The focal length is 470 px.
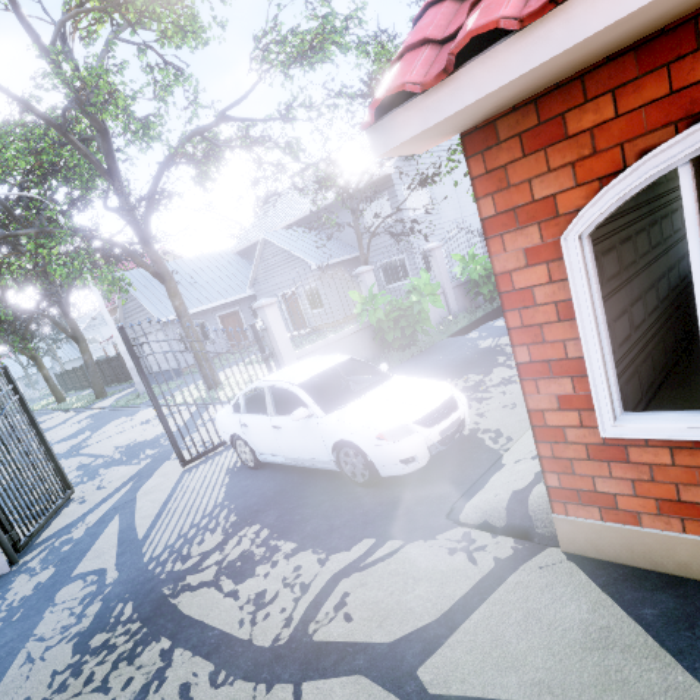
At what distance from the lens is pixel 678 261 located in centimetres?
583

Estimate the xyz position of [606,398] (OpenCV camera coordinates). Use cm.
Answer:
(162, 31, 284)

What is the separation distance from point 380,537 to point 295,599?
1.01m

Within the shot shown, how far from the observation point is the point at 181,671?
11.9 ft

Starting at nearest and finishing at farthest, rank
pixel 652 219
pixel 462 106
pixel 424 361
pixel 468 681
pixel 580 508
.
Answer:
1. pixel 462 106
2. pixel 468 681
3. pixel 580 508
4. pixel 652 219
5. pixel 424 361

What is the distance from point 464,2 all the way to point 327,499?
195 inches

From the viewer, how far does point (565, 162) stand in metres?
2.66

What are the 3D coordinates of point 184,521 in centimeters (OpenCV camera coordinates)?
(-236, 248, 666)

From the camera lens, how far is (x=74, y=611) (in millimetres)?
5198

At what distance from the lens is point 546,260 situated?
2.90 metres

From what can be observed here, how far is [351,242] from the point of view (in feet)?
85.7

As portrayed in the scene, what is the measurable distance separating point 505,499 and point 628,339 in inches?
77.4

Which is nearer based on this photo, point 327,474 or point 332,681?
point 332,681

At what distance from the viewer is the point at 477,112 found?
8.70 feet

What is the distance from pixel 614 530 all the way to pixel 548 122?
8.80 feet

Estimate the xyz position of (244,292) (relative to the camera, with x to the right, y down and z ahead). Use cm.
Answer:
(-649, -342, 3027)

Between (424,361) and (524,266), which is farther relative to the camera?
(424,361)

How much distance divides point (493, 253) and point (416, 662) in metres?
2.79

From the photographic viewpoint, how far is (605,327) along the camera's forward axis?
9.20 feet

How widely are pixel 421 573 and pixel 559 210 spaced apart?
2971mm

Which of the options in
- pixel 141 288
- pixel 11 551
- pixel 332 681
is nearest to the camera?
pixel 332 681

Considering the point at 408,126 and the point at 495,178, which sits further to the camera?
the point at 495,178

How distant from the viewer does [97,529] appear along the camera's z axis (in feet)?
24.8
